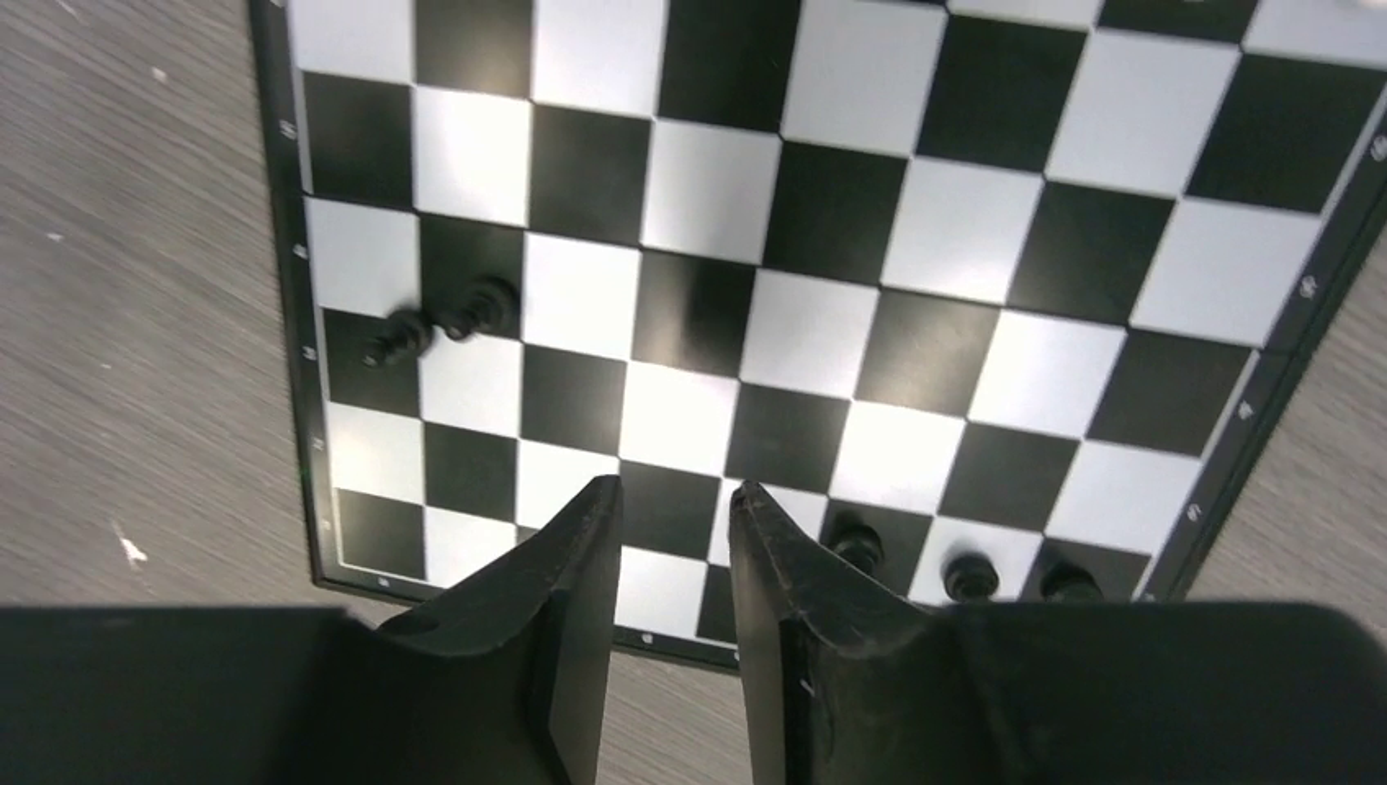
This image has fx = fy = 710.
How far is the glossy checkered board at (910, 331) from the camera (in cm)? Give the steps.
Physical size ≈ 27.0 cm
Endpoints: (306, 331), (1302, 331)
Size in the image = 1302 - 306 = 996 px
Distance = focal length * physical size / size in the image = 710 * 27.0 / 996 = 19.2 cm
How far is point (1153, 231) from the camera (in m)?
0.17
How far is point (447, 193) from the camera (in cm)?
18.9
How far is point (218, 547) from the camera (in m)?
0.28
